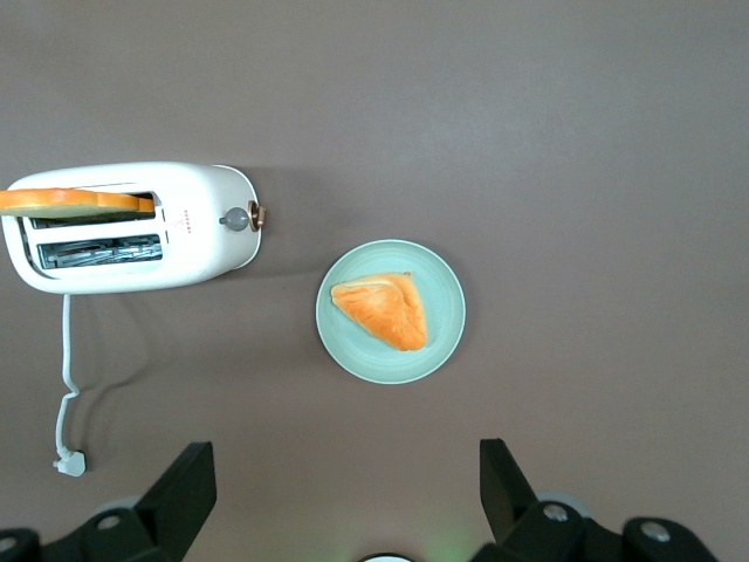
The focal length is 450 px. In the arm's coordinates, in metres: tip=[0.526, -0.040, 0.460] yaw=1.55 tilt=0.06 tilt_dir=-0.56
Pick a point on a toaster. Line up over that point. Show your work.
Toaster: pixel (199, 234)
Spot straight below the gripper: (385, 259)
Offset right in the image ~ -0.179 m
Offset up in the image ~ 0.049 m
Image right, in the arm's axes = (cos(yaw), sin(yaw)) = (cos(1.55), sin(1.55)) = (0.021, 1.000)
Image up, in the arm's axes = (-sin(yaw), cos(yaw)) = (-1.000, 0.021)
Move = offset right * image right + offset up * image up = -0.179 * (0.021, 1.000) + 0.049 * (-1.000, 0.021) = (-0.053, -0.178) m
Target = tip + move = (0.526, -0.040) + (-0.053, -0.178) = (0.473, -0.218) m
Length of the move = sqrt((-0.053)**2 + (-0.178)**2) = 0.186 m
Lined up to begin with (within 0.02 m)? 0.186 >= 0.02, so no
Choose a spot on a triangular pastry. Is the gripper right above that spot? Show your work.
Triangular pastry: pixel (383, 301)
Spot straight below the gripper: (385, 259)
Offset right in the image ~ -0.002 m
Offset up in the image ~ -0.050 m
Image right, in the arm's axes = (cos(yaw), sin(yaw)) = (cos(1.55), sin(1.55)) = (0.021, 1.000)
Image up, in the arm's axes = (-sin(yaw), cos(yaw)) = (-1.000, 0.021)
Move = offset right * image right + offset up * image up = -0.002 * (0.021, 1.000) + (-0.050) * (-1.000, 0.021) = (0.050, -0.003) m
Target = tip + move = (0.526, -0.040) + (0.050, -0.003) = (0.576, -0.043) m
Length of the move = sqrt(0.050**2 + (-0.003)**2) = 0.050 m
Lined up (within 0.02 m)? 0.050 >= 0.02, so no
